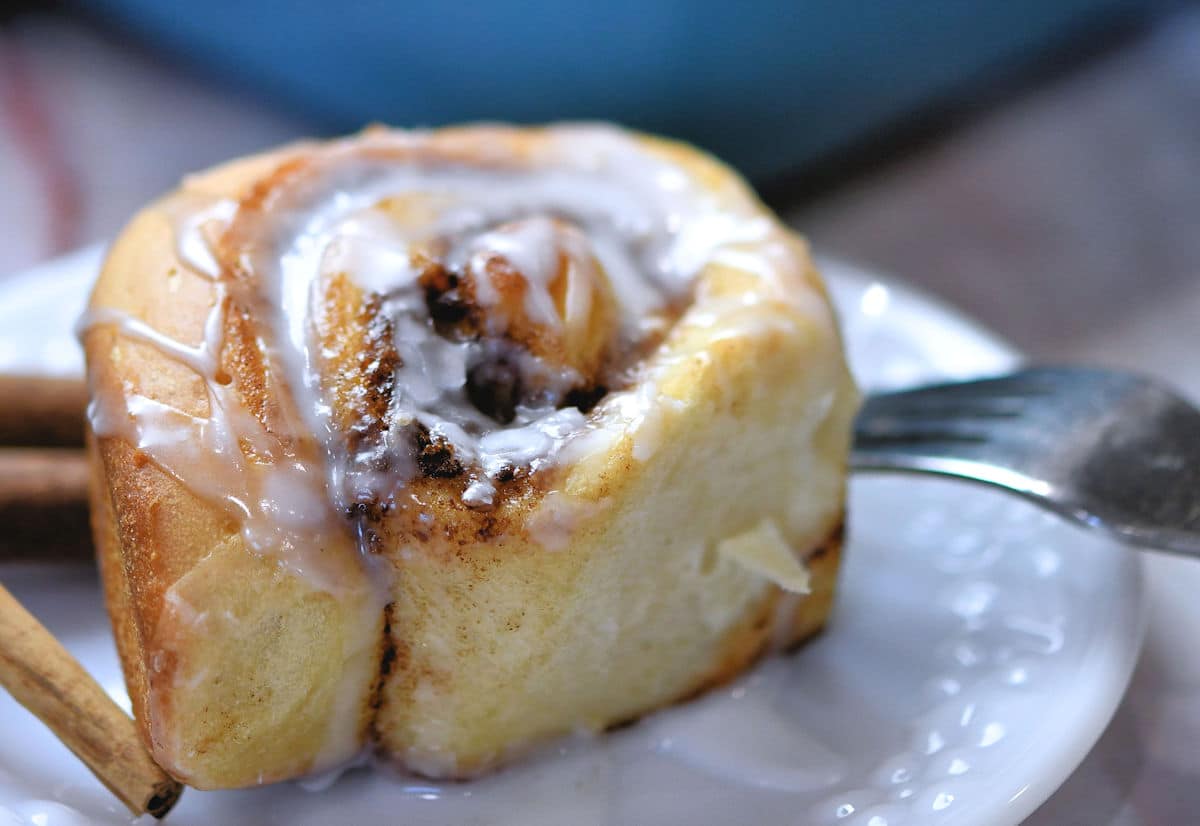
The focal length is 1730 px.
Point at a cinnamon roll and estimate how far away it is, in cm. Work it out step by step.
Pixel: (452, 449)
Endpoints: (98, 527), (842, 359)
Apparent size = sqrt((842 - 98)^2 + (527 - 359)^2) = 763 px
Physical size ≈ 7.8 cm
Distance = focal length * physical size / apparent size = 1730 * 7.8 / 763 = 17.7 cm
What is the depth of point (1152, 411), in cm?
19.7
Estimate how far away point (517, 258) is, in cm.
18.3
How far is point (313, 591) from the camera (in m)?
0.165
